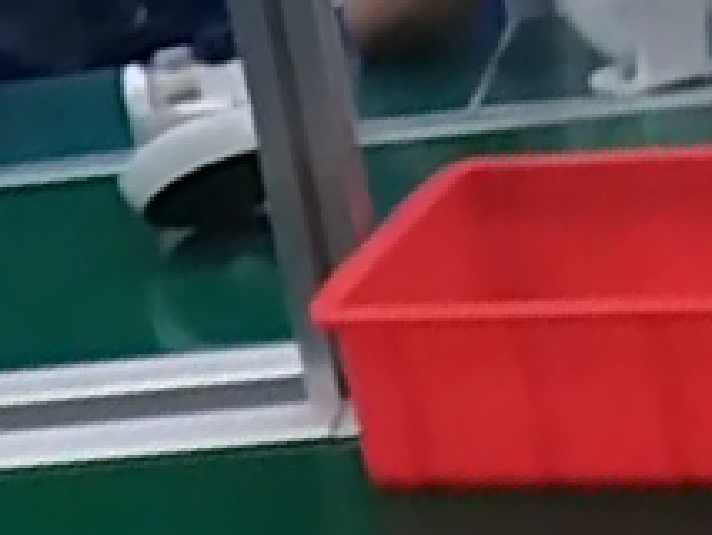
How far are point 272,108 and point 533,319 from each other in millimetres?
189

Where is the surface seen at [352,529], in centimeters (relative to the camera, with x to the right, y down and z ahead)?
(-0.1, 12.6, 93.1)

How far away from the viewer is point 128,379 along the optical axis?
3.239 ft

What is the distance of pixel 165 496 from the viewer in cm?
90.3

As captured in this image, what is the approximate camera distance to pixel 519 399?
0.758 meters

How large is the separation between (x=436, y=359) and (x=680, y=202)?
203 mm

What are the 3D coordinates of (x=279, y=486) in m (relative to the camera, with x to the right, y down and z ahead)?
(-0.036, 0.103, 0.923)

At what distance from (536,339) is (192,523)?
236 mm

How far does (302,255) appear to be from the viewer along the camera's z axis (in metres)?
0.890

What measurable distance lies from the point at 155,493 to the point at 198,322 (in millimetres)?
268

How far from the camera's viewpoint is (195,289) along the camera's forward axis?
1160 mm

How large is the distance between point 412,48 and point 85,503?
716 mm

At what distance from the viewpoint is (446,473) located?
2.593 feet

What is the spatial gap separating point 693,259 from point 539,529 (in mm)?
182

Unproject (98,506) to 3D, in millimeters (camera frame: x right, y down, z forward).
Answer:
(-116, 108, 895)

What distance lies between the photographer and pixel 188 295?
1.163m

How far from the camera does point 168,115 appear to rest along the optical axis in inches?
48.31

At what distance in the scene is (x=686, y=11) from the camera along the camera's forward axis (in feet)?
4.242
